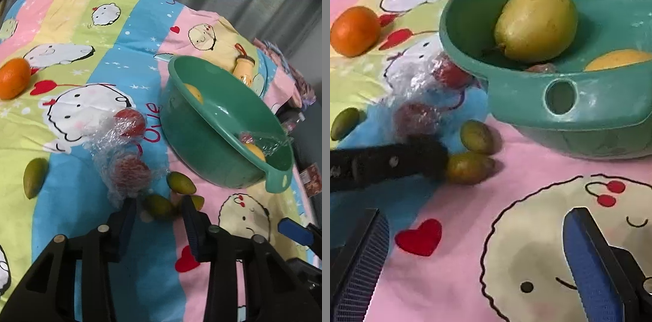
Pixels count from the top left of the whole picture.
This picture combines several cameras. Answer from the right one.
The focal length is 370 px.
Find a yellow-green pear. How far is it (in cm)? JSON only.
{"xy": [536, 22], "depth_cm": 24.7}
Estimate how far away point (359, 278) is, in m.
0.087
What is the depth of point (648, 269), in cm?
13.8
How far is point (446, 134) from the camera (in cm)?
25.9
